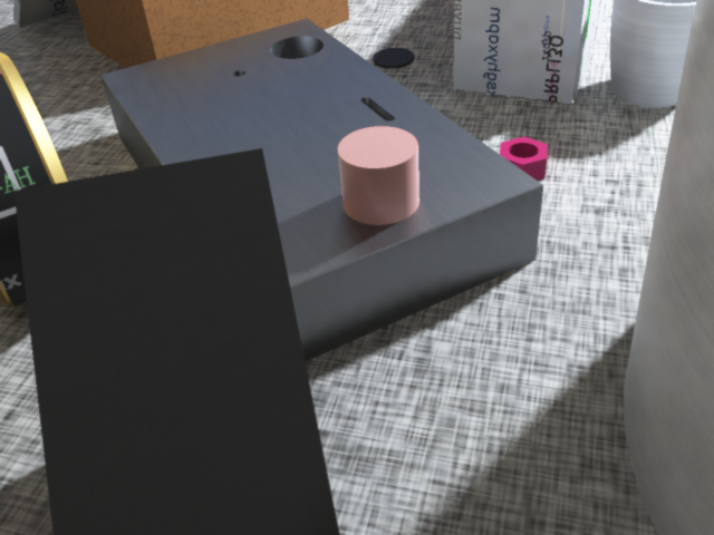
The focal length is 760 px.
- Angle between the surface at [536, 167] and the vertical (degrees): 1
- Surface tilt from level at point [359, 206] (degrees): 90
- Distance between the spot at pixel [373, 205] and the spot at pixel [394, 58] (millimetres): 195
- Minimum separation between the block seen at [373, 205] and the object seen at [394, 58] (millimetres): 34
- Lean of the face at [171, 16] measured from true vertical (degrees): 0
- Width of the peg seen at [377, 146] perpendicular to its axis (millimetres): 26
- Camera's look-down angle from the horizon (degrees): 40
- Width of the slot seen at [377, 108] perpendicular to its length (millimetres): 4
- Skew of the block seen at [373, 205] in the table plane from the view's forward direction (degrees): 26
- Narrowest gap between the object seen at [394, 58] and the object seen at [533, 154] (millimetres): 106
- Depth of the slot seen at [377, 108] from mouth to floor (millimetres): 3
